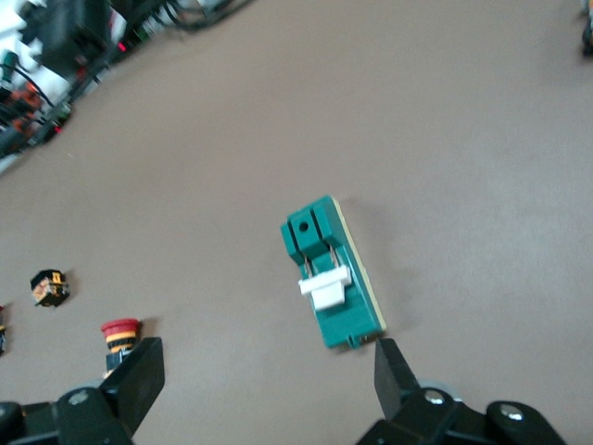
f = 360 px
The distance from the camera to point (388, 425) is nine centimetres.
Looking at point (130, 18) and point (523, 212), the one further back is point (130, 18).
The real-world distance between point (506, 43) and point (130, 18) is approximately fifty-five centimetres.
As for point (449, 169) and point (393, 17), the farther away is point (393, 17).
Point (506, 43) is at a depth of twenty-nine centimetres.
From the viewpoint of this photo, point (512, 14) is thirty centimetres away.
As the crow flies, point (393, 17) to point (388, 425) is thirty-eight centimetres.
